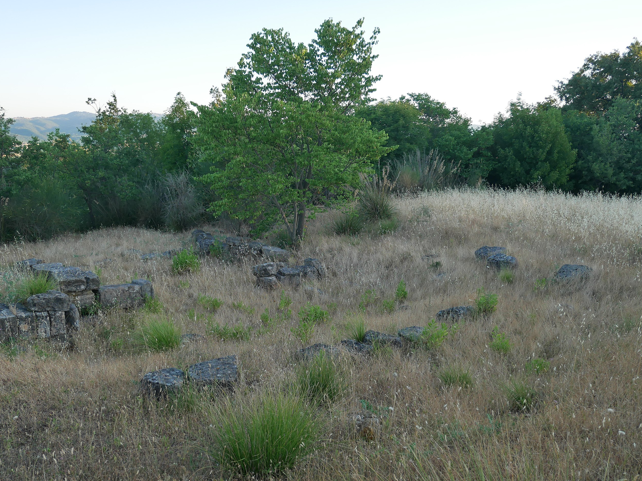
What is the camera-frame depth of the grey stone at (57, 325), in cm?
554.3
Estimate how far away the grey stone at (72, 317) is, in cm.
578.1
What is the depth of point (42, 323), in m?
5.36
